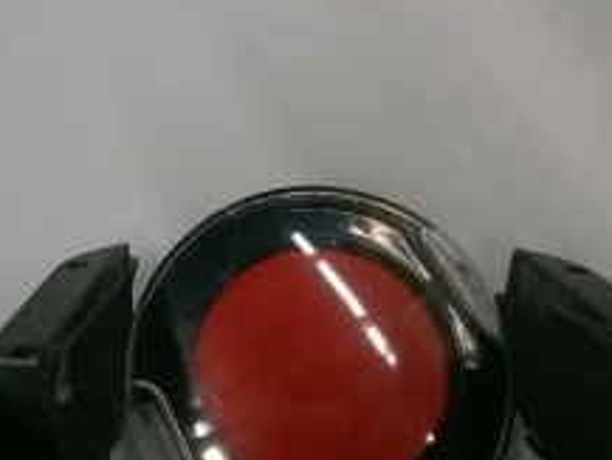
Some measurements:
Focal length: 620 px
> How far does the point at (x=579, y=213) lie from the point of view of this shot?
4.8 inches or so.
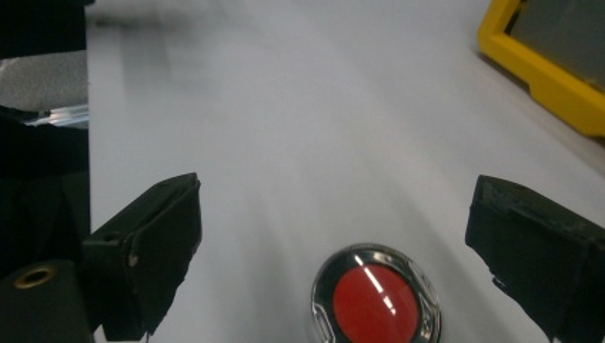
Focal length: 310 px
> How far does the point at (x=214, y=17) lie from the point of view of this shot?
13.1 inches or so.
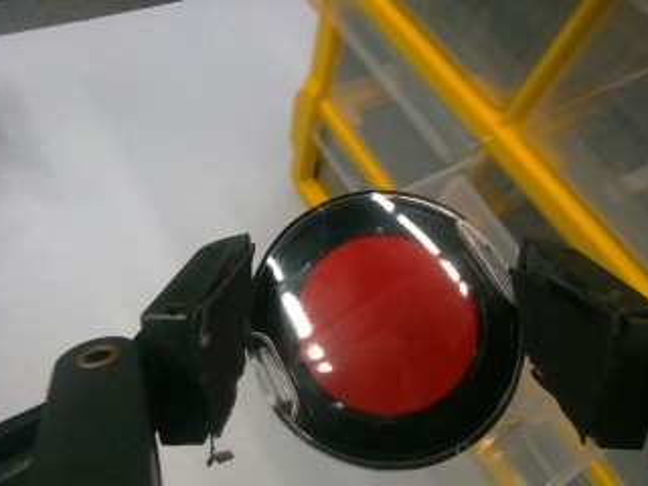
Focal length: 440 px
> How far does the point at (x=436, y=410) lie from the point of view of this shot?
3.0 inches or so.
